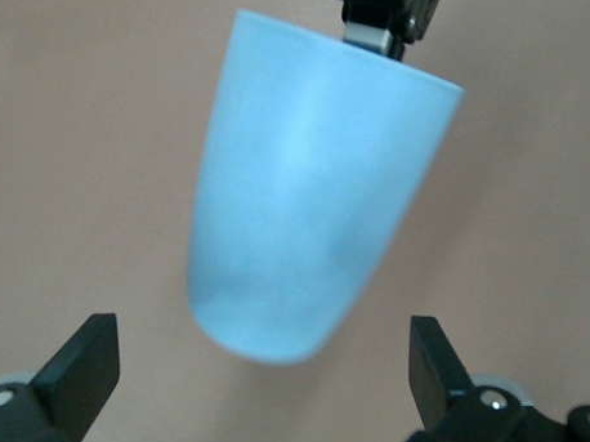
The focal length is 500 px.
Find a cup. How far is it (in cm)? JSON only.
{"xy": [326, 129], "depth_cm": 19.3}
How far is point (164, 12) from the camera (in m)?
0.61
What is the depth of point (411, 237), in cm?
57.5
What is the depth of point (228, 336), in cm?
22.5
